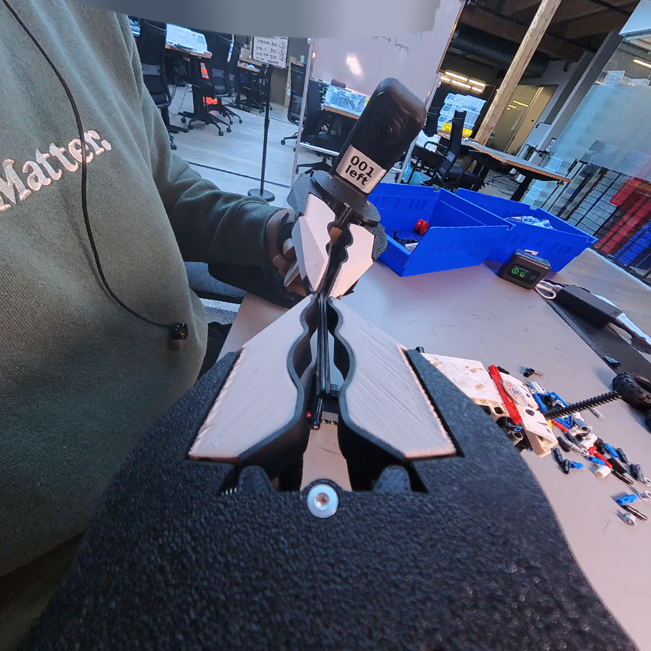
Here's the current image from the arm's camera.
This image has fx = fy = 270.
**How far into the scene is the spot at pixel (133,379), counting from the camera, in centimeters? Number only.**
18.4

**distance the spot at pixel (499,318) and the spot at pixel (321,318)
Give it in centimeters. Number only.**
45.8

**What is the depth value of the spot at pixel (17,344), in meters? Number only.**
0.132

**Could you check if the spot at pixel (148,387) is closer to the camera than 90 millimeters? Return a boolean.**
False

